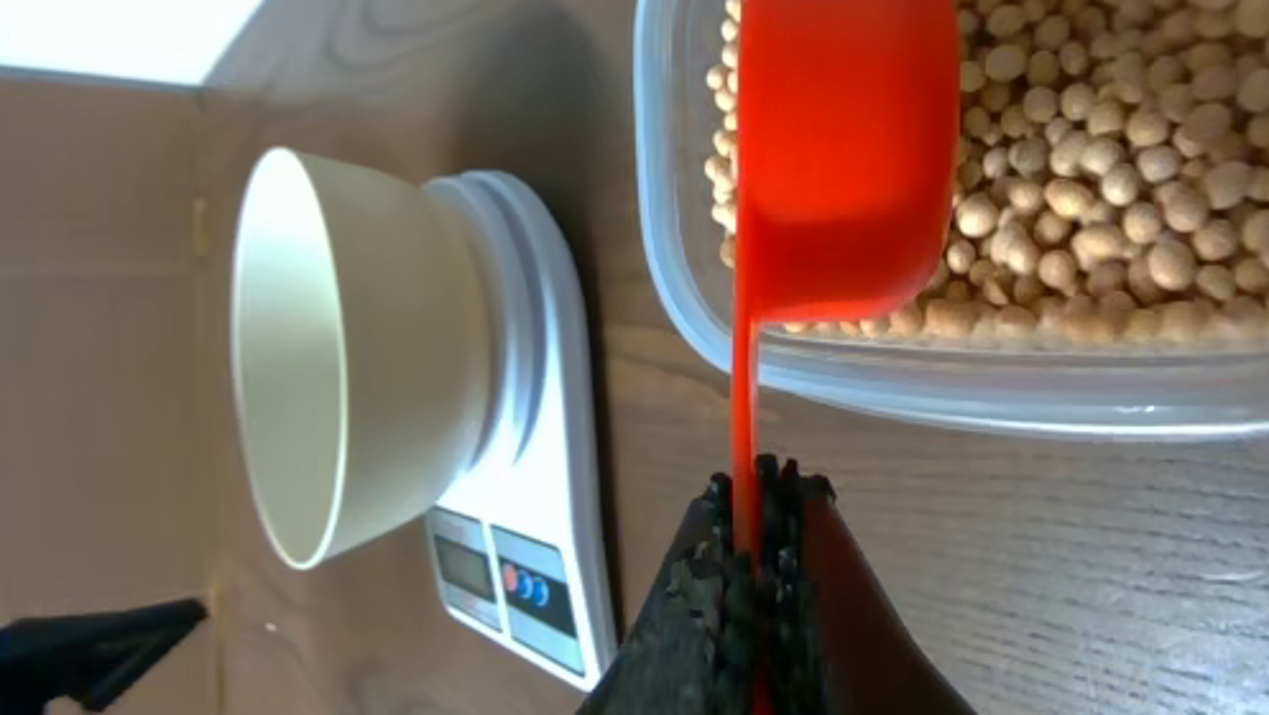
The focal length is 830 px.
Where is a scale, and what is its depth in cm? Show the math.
Pixel: (517, 534)
Edge pixels: (483, 171), (527, 657)
Size in pixels = sqrt((527 - 483)^2 + (657 - 171)^2) = 488 px
True size ≈ 21.8 cm
Distance = focal length * true size / size in pixels = 830 * 21.8 / 488 = 37.1 cm
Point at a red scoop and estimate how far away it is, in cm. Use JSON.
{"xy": [851, 57], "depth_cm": 10.4}
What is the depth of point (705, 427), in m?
0.297
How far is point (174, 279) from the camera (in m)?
0.965
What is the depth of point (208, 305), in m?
0.966
